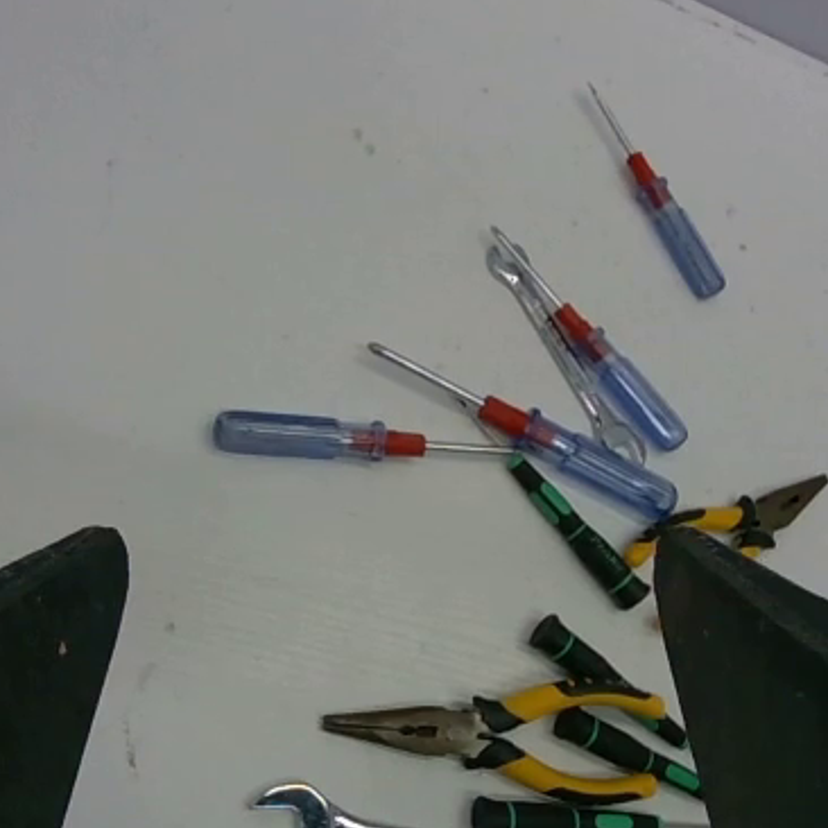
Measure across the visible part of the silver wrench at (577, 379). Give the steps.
True span ≈ 14.6 cm
Opposite edges: (488, 251), (635, 463)
Apparent span = √((635 - 488)² + (463 - 251)²) = 258 px
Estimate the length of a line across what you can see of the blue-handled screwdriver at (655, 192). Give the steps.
True span ≈ 15.0 cm
Opposite edges: (603, 99), (713, 295)
Apparent span = √((713 - 603)² + (295 - 99)²) = 225 px
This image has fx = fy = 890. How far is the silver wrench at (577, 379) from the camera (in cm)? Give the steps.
Depth = focal length × true span / apparent span = 890 × 14.6 / 258 = 50.4 cm
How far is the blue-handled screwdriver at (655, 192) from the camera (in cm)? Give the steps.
Depth = focal length × true span / apparent span = 890 × 15.0 / 225 = 59.3 cm
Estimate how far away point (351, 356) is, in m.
0.45
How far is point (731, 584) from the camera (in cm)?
11.5
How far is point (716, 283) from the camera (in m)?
0.55
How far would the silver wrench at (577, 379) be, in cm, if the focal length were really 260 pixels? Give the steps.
Depth = focal length × true span / apparent span = 260 × 14.6 / 258 = 14.7 cm
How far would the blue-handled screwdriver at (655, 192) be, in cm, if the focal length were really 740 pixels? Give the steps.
Depth = focal length × true span / apparent span = 740 × 15.0 / 225 = 49.3 cm
